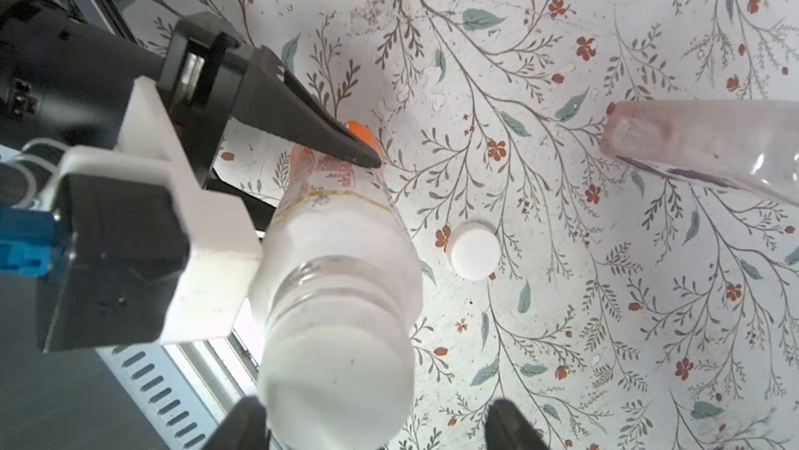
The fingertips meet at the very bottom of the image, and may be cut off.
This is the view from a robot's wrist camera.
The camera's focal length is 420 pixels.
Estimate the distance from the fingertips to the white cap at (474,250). Roughly 9.3 in
